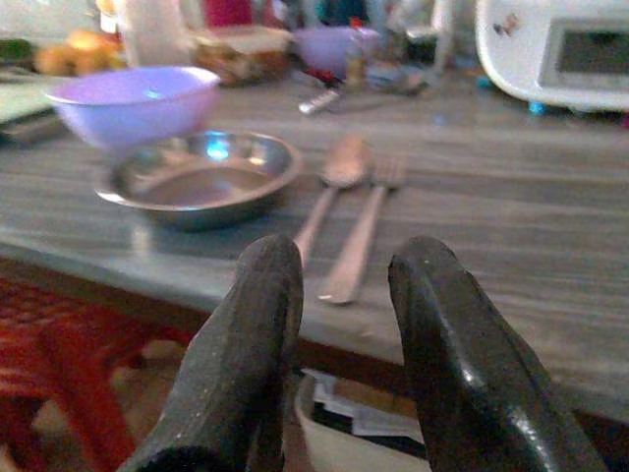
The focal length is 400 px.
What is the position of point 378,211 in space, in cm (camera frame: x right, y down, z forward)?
(4.5, -1.3, 27.8)

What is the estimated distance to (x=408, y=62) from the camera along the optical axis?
2.079ft

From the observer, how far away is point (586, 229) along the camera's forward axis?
25.1 centimetres

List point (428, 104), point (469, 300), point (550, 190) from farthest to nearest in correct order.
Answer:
point (428, 104) → point (550, 190) → point (469, 300)

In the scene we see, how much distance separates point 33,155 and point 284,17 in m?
0.54

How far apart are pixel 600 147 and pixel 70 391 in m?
0.70

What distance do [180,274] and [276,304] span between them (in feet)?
0.58

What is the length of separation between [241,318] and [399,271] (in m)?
0.04

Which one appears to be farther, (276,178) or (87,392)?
(87,392)

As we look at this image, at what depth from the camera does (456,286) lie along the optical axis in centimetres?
7.4

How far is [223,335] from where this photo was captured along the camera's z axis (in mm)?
63

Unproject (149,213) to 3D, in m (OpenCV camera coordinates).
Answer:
(-0.103, -0.011, 0.249)

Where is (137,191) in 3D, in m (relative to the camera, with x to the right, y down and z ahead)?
(-0.134, -0.030, 0.302)

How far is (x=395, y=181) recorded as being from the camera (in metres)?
0.32

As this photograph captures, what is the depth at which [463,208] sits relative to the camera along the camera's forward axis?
27.9 cm

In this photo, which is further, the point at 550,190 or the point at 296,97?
the point at 296,97

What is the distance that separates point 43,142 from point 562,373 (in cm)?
50.4

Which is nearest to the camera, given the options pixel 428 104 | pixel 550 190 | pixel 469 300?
pixel 469 300

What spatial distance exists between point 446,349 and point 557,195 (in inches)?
10.99

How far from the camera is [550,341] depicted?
0.584ft

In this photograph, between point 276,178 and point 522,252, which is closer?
point 522,252

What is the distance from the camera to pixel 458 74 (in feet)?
2.07

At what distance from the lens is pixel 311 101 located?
0.53 metres
